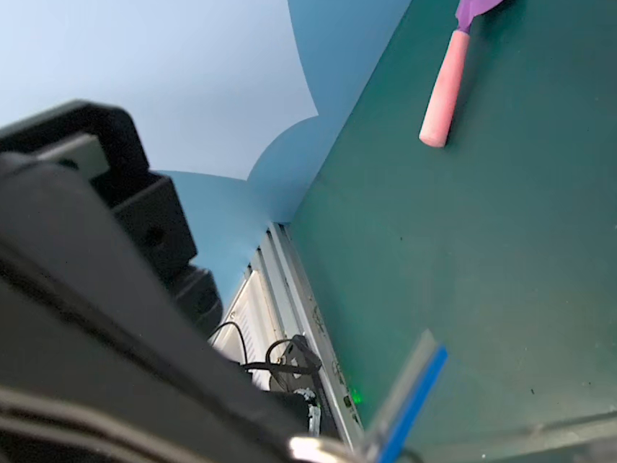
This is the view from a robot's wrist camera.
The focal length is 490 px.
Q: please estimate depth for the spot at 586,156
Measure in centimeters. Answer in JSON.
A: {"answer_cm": 29.6}
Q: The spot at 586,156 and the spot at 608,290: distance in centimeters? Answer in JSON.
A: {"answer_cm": 9.2}
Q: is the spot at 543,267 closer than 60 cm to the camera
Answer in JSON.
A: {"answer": true}
